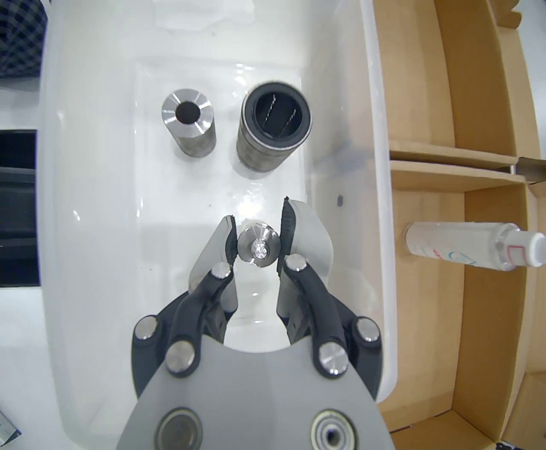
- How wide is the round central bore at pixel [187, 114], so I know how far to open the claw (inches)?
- 0.7 inches wide.
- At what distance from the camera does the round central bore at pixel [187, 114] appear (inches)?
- Approximately 6.1 inches.
